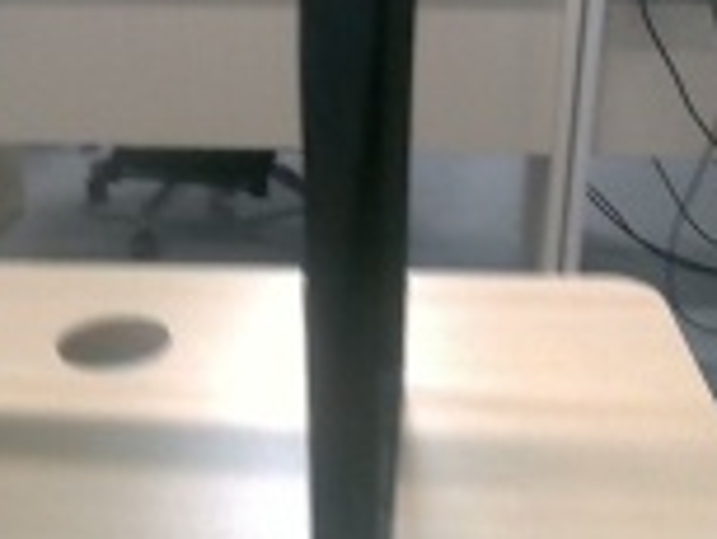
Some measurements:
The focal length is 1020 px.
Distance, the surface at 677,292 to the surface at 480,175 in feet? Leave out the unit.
1.3
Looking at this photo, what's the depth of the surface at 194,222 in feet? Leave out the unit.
7.0
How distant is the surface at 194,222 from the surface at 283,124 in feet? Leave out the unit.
2.2
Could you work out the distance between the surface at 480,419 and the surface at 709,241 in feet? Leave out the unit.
4.3
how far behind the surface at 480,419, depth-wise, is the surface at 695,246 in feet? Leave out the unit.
4.0
